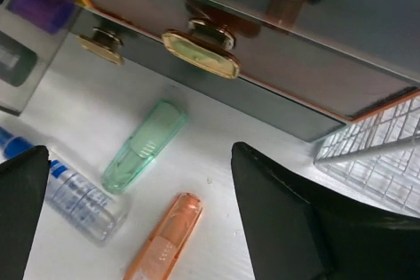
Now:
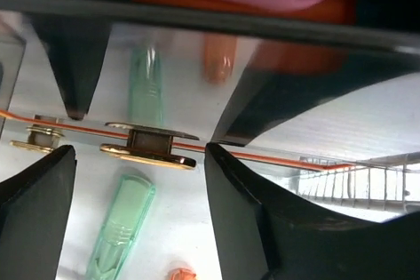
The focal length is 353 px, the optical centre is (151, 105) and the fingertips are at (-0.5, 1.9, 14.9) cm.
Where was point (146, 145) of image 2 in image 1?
[203, 40]
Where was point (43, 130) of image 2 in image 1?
[108, 32]
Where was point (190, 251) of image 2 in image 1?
[202, 181]
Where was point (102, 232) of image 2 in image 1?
[128, 141]
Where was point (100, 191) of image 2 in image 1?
[137, 107]
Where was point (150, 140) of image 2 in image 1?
[207, 39]
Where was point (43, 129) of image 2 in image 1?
[108, 31]
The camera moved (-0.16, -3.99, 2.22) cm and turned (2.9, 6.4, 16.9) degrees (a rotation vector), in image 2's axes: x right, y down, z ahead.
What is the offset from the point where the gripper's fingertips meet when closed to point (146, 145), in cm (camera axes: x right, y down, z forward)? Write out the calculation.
Same point in image 1: (203, 40)
Lens distortion: small
Without the rotation = (203, 40) rotated by (-2.9, -6.4, -16.9) degrees = (145, 52)
Disparity in y = 52 − 145 = -93 px
Pixels from centre = 52 − 105 = -53 px
Depth = (focal length × move down − pixels from centre × move ahead) ÷ disparity = (353 × (-3.99) − (-53) × 2.22) ÷ (-93) = (-1408.47 − (-117.66)) ÷ (-93) = -1290.81 ÷ (-93) = 13.9 cm
Right of the camera = (x − centre x) × depth ÷ focal length = (146 − 151) × 13.9 ÷ 353 = -0.2 cm
Down from the camera = (y − centre y) × depth ÷ focal length = (145 − 105) × 13.9 ÷ 353 = 1.6 cm
From the fingertips = (right, down, depth) − fingertips = (-0.2, 1.6, 13.9) − (-0.5, 1.9, 14.9) = (0.3, -0.3, -1.0) cm
Would closing now pinch that exact spot? yes
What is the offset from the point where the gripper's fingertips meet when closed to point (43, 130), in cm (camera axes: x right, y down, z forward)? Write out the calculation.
Same point in image 1: (108, 32)
Lens distortion: small
Without the rotation = (108, 32) rotated by (-2.9, -6.4, -16.9) degrees = (51, 70)
Disparity in y = 70 − 130 = -60 px
Pixels from centre = 70 − 105 = -35 px
Depth = (focal length × move down − pixels from centre × move ahead) ÷ disparity = (353 × (-3.99) − (-35) × 2.22) ÷ (-60) = (-1408.47 − (-77.7)) ÷ (-60) = -1330.77 ÷ (-60) = 22.2 cm
Right of the camera = (x − centre x) × depth ÷ focal length = (43 − 151) × 22.2 ÷ 353 = -6.8 cm
Down from the camera = (y − centre y) × depth ÷ focal length = (130 − 105) × 22.2 ÷ 353 = 1.6 cm
From the fingertips = (right, down, depth) − fingertips = (-6.8, 1.6, 22.2) − (-0.5, 1.9, 14.9) = (-6.3, -0.3, 7.3) cm
Would closing now pinch that exact spot? no
